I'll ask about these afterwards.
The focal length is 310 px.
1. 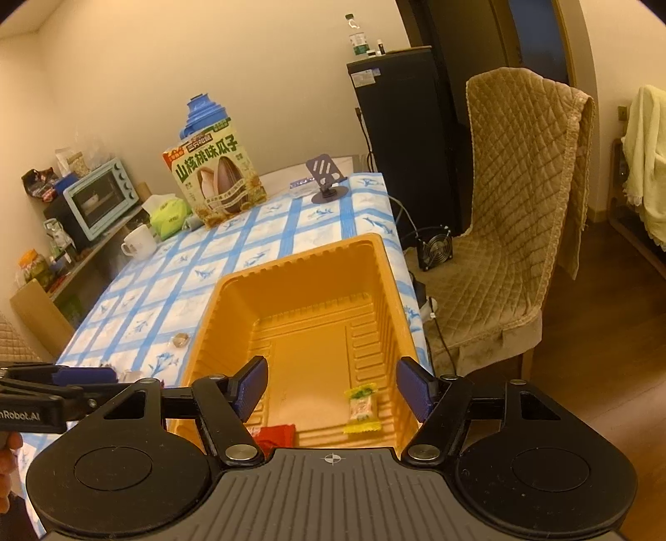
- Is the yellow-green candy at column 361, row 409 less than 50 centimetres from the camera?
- yes
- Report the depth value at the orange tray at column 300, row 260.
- 37.8 centimetres
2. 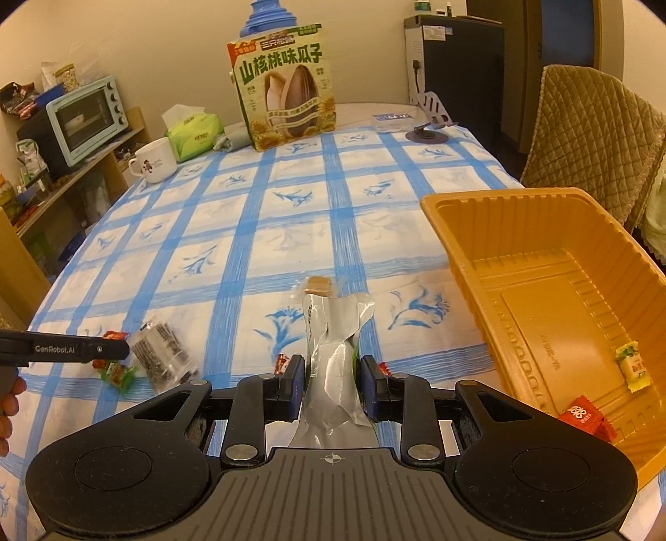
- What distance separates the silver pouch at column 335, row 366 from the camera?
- 13.2 centimetres
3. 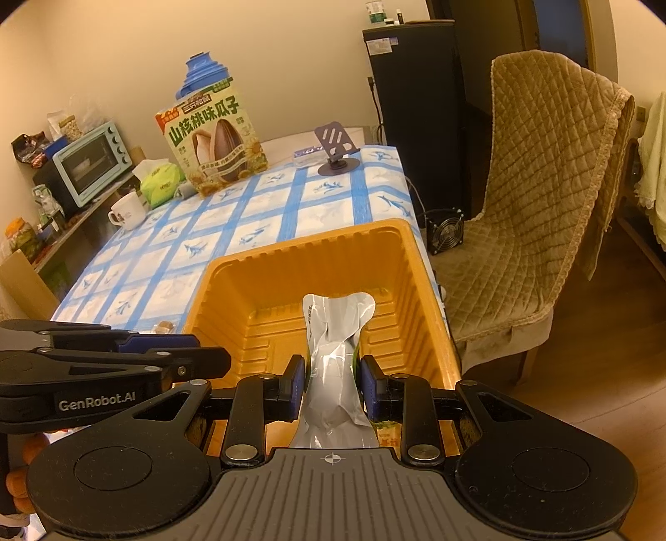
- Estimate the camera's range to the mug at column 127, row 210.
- 68.5 centimetres
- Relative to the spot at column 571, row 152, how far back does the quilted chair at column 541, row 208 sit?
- 16.1 centimetres
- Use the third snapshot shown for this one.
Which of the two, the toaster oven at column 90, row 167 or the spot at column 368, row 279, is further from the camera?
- the toaster oven at column 90, row 167
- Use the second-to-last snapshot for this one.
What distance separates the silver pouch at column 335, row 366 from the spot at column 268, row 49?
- 59.8 centimetres
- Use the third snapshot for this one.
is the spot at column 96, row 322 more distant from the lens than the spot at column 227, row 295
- yes
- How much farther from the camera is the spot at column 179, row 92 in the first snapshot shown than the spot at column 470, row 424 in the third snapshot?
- 108.1 centimetres
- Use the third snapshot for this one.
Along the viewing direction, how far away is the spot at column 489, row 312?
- 66.3 centimetres
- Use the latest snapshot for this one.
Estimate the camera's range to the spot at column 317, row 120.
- 121.4 centimetres
